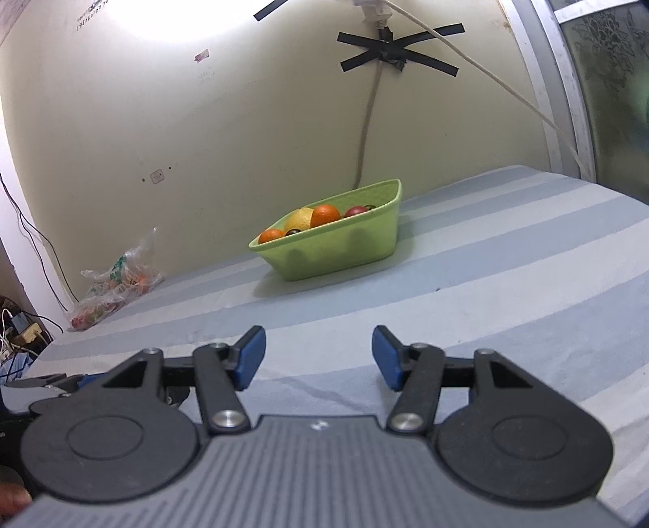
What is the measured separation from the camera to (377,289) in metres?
0.24

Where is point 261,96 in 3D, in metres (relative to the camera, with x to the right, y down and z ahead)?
(-0.097, -0.283, 0.456)

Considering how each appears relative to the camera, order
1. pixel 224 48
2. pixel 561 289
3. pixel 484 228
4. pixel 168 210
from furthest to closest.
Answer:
pixel 168 210, pixel 224 48, pixel 484 228, pixel 561 289

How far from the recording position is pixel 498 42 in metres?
0.35

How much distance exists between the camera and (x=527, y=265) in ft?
0.60

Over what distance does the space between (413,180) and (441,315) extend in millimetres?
358

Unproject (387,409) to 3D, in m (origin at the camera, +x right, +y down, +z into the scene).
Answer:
(0.034, 0.073, 0.135)

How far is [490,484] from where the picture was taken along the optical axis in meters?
0.03

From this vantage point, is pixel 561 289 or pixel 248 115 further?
pixel 248 115

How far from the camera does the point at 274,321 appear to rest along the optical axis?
0.26 meters

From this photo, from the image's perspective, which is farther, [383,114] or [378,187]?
[383,114]

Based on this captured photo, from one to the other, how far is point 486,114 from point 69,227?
3.308ft

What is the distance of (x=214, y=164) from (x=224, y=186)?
46 millimetres

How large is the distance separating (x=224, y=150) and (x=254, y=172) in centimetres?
7.2

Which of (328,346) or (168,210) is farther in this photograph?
(168,210)

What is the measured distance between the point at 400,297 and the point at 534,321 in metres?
0.10

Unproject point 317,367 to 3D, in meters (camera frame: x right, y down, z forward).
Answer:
(-0.001, 0.067, 0.186)

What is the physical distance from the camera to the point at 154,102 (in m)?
0.47

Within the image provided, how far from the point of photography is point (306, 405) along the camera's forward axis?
159 millimetres

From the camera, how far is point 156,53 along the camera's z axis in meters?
0.43

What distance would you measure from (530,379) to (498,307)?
0.379ft

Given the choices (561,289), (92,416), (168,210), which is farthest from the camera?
(168,210)

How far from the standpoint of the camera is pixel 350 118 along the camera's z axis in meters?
0.46
